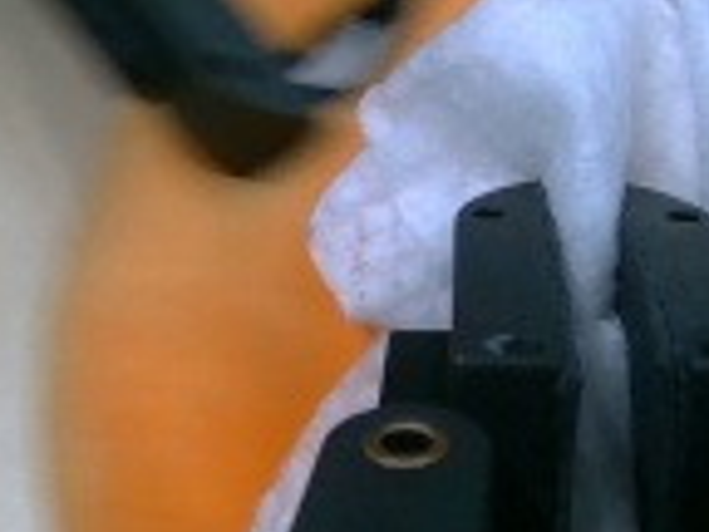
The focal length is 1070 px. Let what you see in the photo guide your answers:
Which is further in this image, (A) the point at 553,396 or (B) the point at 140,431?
(B) the point at 140,431

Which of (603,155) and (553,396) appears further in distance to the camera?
(603,155)

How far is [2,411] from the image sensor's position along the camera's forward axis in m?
0.217

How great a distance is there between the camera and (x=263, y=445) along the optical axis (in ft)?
0.379

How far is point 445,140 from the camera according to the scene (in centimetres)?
11.3

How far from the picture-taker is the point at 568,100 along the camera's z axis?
0.341 ft

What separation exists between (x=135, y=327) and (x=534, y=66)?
0.171ft

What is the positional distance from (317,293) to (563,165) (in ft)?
0.102

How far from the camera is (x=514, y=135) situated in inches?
4.26

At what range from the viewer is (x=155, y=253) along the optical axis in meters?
0.124

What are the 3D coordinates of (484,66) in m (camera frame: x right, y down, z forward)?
(0.014, -0.021, 0.109)

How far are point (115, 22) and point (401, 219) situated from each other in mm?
46

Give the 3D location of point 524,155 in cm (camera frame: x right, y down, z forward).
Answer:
(1.8, -1.1, 10.8)

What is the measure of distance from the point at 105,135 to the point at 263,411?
15.3 centimetres

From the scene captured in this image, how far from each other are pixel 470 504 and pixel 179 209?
0.069 meters

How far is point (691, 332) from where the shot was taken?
76 millimetres

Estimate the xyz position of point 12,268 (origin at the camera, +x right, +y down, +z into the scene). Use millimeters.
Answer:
(-72, 0, 235)

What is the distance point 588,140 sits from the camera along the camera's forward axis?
0.102 m

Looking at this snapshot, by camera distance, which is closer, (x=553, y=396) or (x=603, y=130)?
(x=553, y=396)

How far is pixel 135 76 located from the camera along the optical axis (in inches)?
4.90
